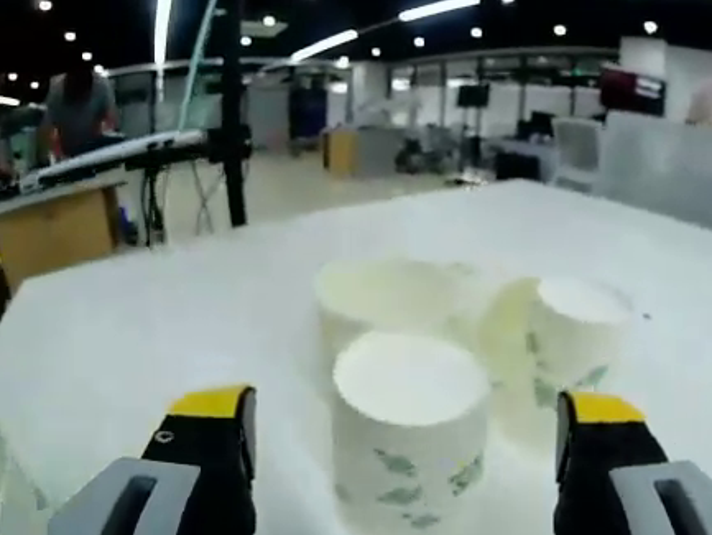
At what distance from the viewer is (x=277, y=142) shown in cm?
552.2

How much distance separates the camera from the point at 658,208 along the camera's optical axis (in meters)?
0.633

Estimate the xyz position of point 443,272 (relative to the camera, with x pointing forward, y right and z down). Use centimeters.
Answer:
(19.1, 4.8, 0.3)

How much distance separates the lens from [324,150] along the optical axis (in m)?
5.279

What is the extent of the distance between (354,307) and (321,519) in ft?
0.338

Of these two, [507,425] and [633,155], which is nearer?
[507,425]

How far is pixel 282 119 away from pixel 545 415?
19.559 ft

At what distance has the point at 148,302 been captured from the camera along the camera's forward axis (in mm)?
313

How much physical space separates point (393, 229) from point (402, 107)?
5.036 meters

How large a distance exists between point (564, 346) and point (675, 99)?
5039 millimetres

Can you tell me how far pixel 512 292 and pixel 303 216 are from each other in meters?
0.459

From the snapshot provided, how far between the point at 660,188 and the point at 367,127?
4.791 metres

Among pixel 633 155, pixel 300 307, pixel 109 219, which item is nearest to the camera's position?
pixel 300 307

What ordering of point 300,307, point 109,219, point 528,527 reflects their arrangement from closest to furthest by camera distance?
1. point 528,527
2. point 300,307
3. point 109,219

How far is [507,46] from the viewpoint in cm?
422.6

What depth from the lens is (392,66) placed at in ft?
15.765

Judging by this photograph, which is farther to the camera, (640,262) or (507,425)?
(640,262)

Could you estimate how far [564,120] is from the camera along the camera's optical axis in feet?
5.395

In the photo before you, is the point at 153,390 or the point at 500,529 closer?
the point at 500,529

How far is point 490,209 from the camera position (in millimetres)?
620

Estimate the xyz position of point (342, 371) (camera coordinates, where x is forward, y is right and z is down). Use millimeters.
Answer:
(110, -5, 34)

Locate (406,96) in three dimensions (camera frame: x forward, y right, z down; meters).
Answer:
(4.966, 0.751, -2.679)

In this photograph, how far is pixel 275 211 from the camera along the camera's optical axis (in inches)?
141.28
